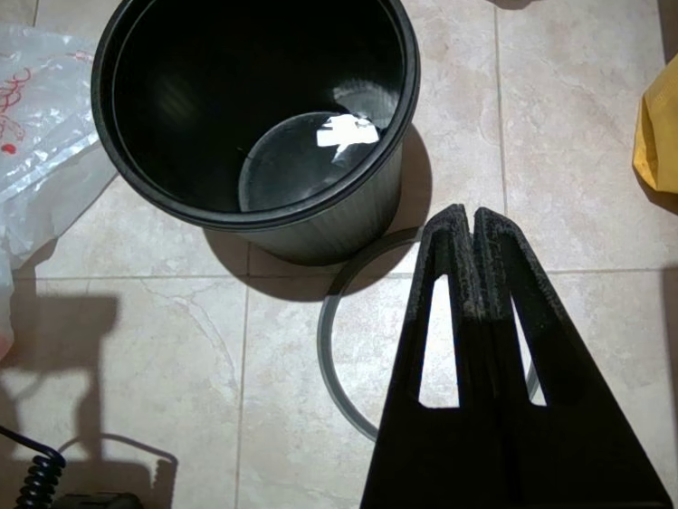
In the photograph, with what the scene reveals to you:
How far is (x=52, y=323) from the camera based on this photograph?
72.6 cm

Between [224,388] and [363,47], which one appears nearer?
[363,47]

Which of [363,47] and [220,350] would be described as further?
[220,350]

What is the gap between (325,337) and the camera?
67.0 cm

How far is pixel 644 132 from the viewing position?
0.638m

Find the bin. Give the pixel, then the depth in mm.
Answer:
(206, 56), 583 mm

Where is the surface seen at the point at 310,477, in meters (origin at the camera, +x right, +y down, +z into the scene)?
(-0.029, 0.241, 0.639)

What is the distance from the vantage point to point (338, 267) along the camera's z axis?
0.688 m

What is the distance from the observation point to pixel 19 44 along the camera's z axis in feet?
2.545

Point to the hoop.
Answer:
(329,355)

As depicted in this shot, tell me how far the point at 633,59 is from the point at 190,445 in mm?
700

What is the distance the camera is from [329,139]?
70.8 centimetres

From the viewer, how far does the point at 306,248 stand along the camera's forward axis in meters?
0.576

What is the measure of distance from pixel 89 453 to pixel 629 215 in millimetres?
671

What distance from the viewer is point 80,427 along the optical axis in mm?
692

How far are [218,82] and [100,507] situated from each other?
0.425 metres

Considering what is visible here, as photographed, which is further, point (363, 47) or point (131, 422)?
point (131, 422)

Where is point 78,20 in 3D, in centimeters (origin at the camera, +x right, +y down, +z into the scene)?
(-33.6, -30.6, 80.6)

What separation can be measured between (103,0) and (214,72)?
31.6 centimetres
